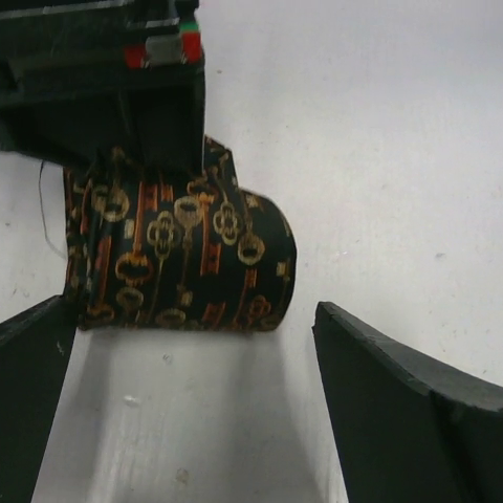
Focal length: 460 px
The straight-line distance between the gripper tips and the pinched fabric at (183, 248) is two centimetres.
